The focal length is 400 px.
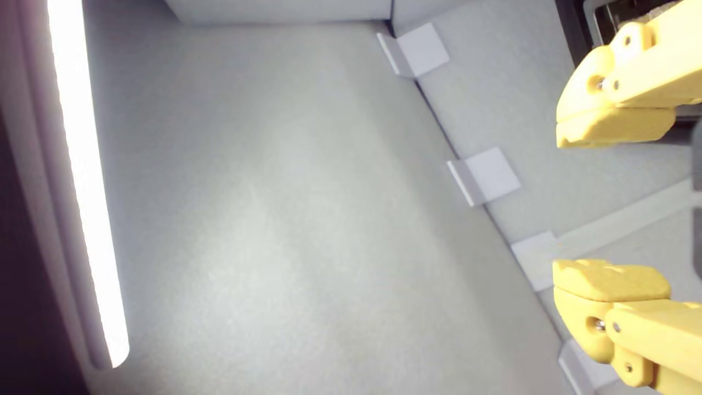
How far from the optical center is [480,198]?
611 mm

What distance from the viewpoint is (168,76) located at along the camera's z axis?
0.425m

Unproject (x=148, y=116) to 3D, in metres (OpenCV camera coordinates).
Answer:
(-0.182, -0.084, 0.393)

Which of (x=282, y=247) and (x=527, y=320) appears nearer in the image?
(x=282, y=247)

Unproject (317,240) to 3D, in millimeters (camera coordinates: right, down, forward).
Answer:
(-23, 37, 424)

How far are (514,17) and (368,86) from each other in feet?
0.981

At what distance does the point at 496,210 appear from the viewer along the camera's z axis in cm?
61.6

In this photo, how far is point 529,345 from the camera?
530 mm

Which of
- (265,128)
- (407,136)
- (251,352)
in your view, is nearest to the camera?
(251,352)

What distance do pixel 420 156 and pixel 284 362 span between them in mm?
334

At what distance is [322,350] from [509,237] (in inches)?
14.31

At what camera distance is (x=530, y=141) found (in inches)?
24.78

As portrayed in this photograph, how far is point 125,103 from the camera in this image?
0.387 meters

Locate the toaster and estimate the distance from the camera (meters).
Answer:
[576,22], 0.518 meters

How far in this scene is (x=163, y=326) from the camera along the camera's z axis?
1.045 feet

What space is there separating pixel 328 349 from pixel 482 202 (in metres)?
0.348

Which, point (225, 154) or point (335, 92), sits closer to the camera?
point (225, 154)

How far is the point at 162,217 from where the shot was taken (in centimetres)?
35.5
